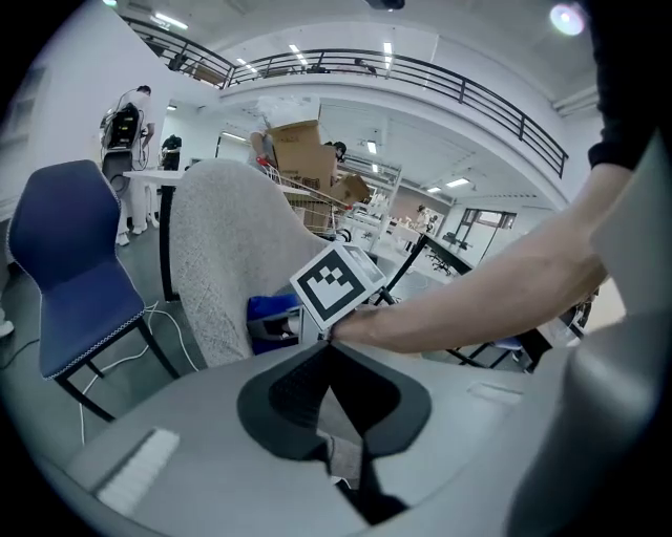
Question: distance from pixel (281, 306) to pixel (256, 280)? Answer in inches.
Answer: It's about 3.0 in.

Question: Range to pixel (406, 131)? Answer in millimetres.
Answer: Maybe 2635 mm.

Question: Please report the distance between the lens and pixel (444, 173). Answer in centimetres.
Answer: Looks like 381.9 cm.

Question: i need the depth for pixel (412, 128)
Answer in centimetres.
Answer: It's about 244.1 cm away.

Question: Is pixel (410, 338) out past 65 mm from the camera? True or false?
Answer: true

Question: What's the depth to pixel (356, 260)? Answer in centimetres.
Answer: Pixel (356, 260) sits about 16.4 cm away.

